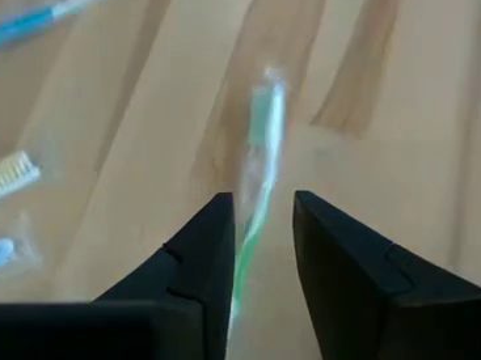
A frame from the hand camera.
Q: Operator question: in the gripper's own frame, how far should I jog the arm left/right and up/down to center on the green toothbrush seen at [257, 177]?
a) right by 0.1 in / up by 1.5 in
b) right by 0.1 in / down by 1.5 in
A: b
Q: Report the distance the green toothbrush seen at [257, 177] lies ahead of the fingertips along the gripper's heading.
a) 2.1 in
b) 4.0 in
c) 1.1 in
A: b
